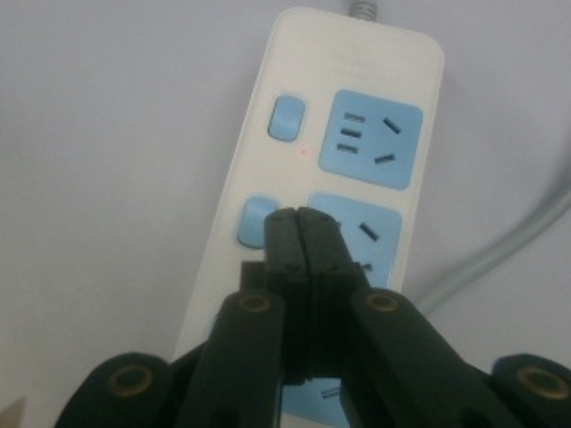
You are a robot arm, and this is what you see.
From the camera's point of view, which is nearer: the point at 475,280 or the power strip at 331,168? The power strip at 331,168.
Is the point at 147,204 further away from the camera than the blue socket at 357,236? Yes.
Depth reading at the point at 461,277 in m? 0.166 m.
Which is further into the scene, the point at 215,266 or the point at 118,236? The point at 118,236.
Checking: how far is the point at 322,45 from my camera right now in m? 0.157 m.
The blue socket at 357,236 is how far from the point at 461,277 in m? 0.056 m.
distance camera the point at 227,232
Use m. 0.140 m.
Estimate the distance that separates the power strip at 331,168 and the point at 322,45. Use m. 0.052 m.
